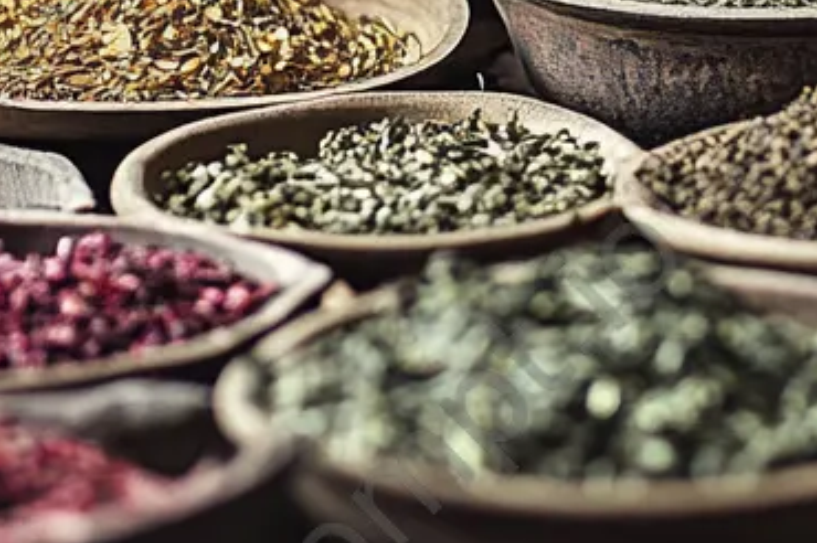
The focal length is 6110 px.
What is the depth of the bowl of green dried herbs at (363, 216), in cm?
176.8
